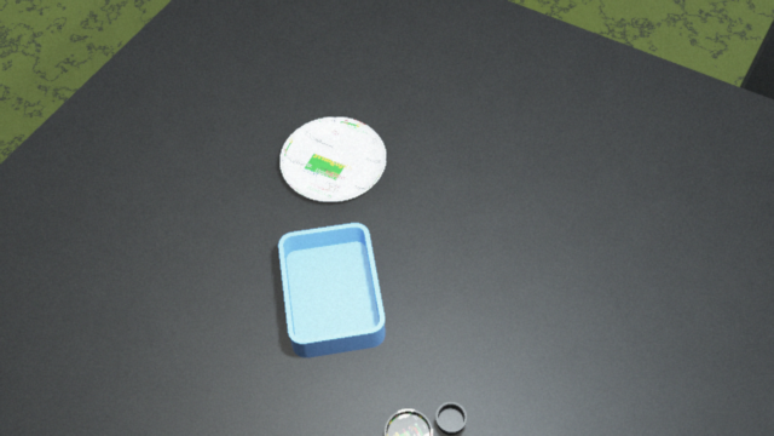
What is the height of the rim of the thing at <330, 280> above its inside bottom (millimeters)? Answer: 40 millimeters
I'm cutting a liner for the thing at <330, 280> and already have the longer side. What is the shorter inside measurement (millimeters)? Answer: 116 millimeters
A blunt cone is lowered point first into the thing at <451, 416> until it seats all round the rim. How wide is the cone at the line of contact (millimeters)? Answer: 34 millimeters
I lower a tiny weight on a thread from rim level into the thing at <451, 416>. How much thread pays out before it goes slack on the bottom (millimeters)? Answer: 15 millimeters
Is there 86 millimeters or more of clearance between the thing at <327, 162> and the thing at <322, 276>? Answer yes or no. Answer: no
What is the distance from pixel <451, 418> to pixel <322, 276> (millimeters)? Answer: 272 millimeters
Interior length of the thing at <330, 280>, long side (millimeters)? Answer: 161 millimeters
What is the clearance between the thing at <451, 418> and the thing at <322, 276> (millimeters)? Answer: 122 millimeters
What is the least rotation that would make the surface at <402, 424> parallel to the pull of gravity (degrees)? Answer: 89 deg
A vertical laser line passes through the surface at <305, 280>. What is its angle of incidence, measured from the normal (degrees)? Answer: 0 deg
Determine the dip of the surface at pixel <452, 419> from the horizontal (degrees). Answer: 0 deg
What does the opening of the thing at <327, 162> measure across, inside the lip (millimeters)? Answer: 160 millimeters
